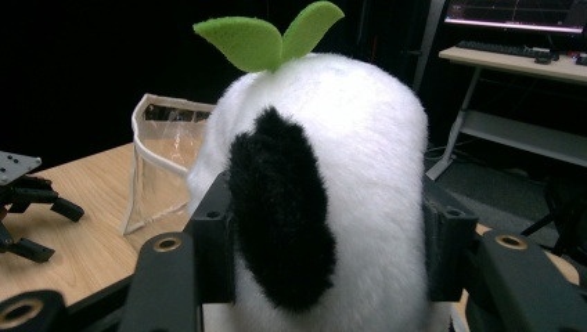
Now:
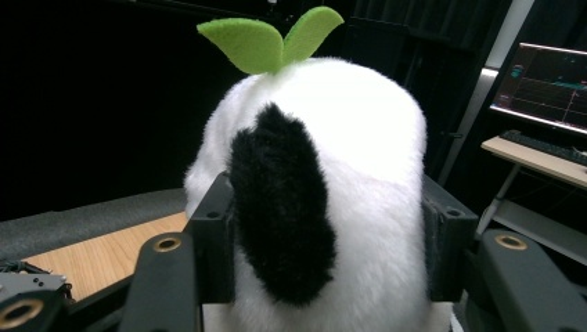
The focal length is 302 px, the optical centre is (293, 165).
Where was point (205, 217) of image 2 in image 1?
on the gripper
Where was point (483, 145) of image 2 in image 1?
[441, 54]
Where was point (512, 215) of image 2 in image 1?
[479, 124]
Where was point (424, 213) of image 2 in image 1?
on the gripper
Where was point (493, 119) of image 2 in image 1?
[449, 31]
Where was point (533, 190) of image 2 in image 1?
[495, 96]
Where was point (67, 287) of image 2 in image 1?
[46, 182]
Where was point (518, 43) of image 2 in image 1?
out of view
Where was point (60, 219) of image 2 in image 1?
hidden
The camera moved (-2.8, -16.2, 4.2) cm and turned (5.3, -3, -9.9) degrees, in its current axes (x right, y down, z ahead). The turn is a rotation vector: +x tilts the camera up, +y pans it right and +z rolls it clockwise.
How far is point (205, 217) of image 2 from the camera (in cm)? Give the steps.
In image 1: it moves with the camera, so can't triangulate
Depth by eye ≈ 7.0 cm
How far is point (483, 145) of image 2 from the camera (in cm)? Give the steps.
In image 1: (441, 54)
Lens distortion: small
Corrected for the turn = (441, 54) rotated by (-5.3, 3, 9.9) degrees = (472, 110)
Parallax in y = 110 − 145 = -35 px
Pixels from centre = 110 − 165 = -55 px
Depth = (focal length × move down − pixels from centre × move ahead) ÷ parallax = (302 × (-16.2) − (-55) × 4.2) ÷ (-35) = (-4892.4 − (-231)) ÷ (-35) = -4661.4 ÷ (-35) = 133.2 cm
